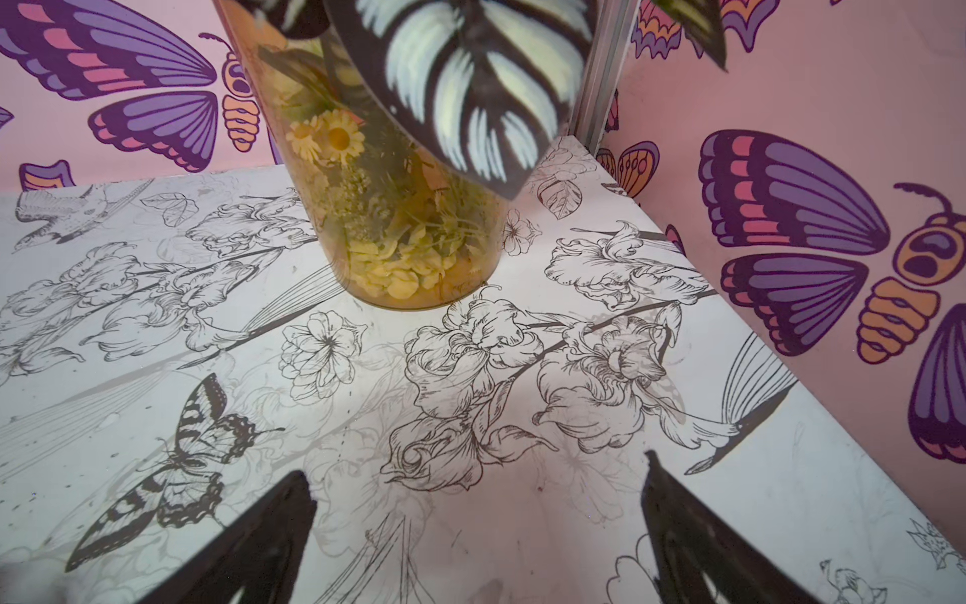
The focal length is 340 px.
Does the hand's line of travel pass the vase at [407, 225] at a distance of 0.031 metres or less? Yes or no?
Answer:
No
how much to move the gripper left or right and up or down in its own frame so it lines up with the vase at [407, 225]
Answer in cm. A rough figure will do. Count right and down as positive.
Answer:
-4, -3
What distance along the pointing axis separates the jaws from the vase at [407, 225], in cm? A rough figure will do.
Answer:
14
